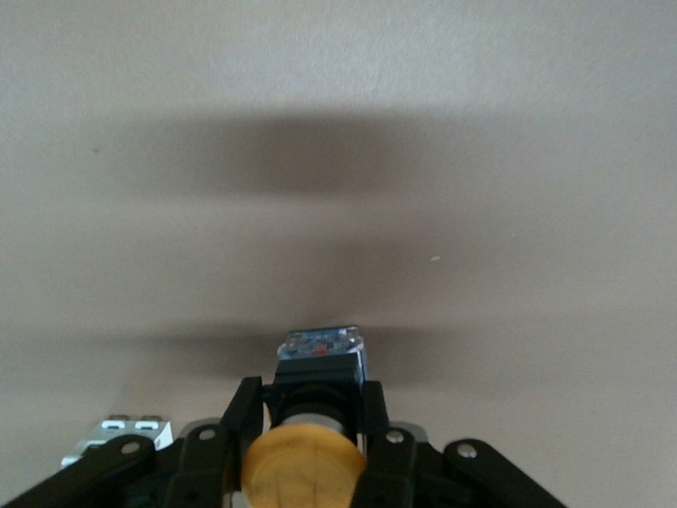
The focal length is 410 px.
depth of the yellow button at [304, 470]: 5 inches
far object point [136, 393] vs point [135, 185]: Point [136, 393]
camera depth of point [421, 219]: 7 inches
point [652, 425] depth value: 8 inches
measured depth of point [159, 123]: 6 inches
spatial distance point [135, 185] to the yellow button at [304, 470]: 5 inches
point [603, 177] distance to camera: 6 inches
